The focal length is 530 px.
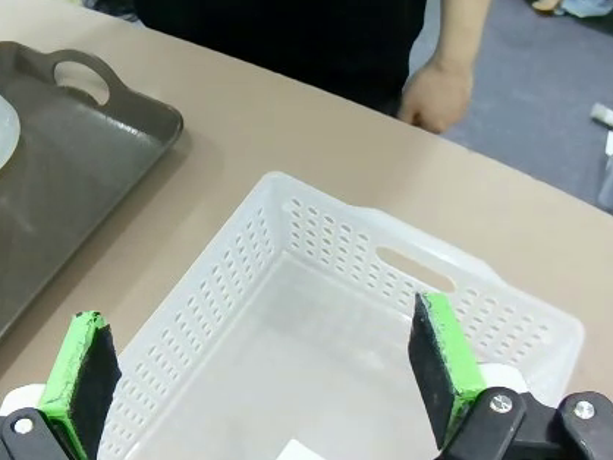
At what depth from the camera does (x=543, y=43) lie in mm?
1900

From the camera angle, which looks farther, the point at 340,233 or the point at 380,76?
the point at 380,76

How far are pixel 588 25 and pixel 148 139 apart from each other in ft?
7.328

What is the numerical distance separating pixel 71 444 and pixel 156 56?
1.550 feet

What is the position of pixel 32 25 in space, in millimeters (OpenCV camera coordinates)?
(-325, -244, 543)

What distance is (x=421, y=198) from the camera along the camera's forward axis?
409 millimetres

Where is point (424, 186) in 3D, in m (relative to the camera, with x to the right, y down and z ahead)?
(0.094, -0.033, 0.415)

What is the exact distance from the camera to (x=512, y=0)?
2048 millimetres

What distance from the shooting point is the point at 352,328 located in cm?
35.5

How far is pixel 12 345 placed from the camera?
13.50 inches

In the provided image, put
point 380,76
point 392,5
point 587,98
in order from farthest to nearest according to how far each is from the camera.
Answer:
1. point 587,98
2. point 380,76
3. point 392,5

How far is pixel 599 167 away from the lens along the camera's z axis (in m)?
1.587

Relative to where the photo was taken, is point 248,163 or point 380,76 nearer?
point 248,163

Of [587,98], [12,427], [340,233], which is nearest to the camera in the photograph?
[12,427]

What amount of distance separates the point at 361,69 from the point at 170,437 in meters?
0.429

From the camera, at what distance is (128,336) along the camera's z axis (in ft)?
1.153

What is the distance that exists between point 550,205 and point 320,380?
0.764ft

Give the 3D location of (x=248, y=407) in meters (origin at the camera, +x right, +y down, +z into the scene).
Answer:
(-0.035, 0.114, 0.326)

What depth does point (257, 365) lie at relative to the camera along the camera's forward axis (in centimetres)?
34.1

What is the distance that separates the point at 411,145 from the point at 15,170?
34.7 cm

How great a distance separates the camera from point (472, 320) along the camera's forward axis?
0.321 metres

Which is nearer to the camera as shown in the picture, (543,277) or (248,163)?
(543,277)

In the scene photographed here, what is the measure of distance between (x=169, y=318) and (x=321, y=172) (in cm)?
18.9
